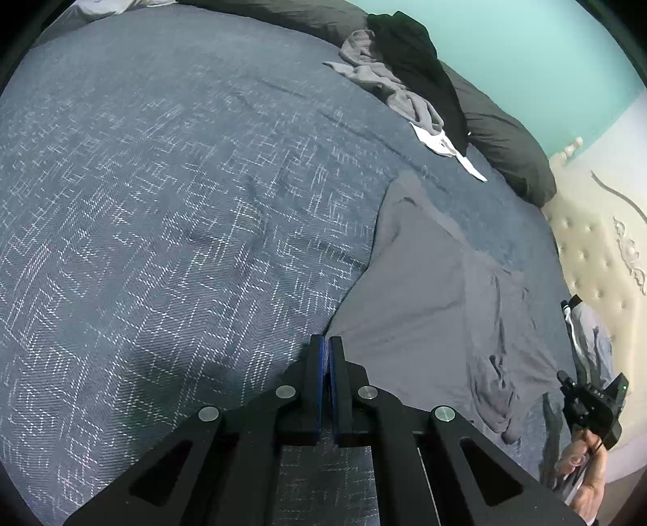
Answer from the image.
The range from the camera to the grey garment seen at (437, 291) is 7.9 inches.
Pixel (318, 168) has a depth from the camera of 7.6 inches.
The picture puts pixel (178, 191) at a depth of 5.0 inches.
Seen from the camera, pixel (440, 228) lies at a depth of 9.6 inches.
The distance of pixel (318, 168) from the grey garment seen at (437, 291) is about 5.7 inches.
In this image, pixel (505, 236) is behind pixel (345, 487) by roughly 13.1 inches.
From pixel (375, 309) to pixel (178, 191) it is 5.8 inches.
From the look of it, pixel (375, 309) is 6.5 inches from the camera.
